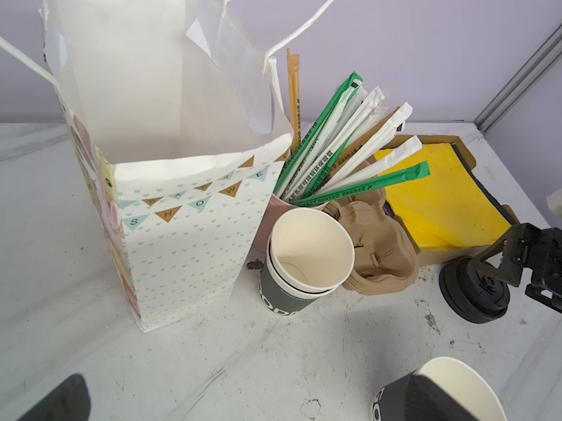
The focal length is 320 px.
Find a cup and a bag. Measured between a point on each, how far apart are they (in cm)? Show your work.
Cup: pixel (317, 270), depth ≈ 38.3 cm
Bag: pixel (161, 74), depth ≈ 35.6 cm
Offset across the image ≈ 27.8 cm
Depth offset = 38.3 - 35.6 = 2.7 cm
Total distance = √(offset across the image² + depth offset²) = √(27.8² + 2.7²) = 27.9 cm
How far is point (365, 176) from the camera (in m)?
0.35
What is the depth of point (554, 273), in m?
0.33
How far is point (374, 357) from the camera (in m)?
0.40
